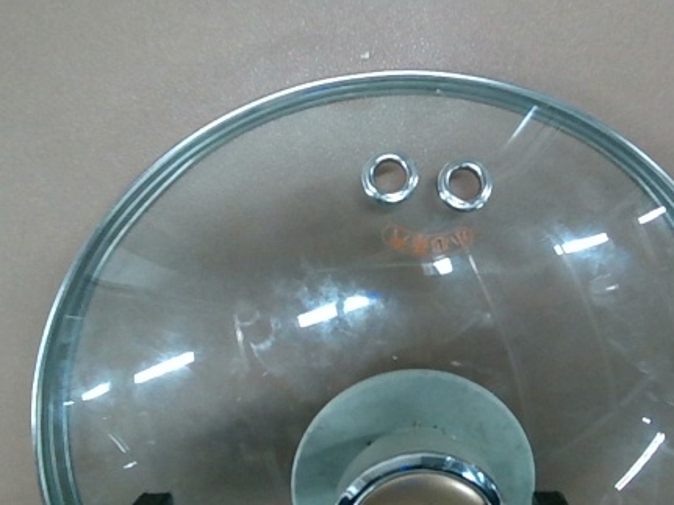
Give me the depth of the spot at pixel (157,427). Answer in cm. 20.6
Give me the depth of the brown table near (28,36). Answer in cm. 19.2
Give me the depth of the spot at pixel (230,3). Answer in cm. 18.9
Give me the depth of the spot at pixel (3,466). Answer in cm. 21.0
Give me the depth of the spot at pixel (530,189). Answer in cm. 19.1
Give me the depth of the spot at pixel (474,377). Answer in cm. 20.0
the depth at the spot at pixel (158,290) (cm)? 20.0
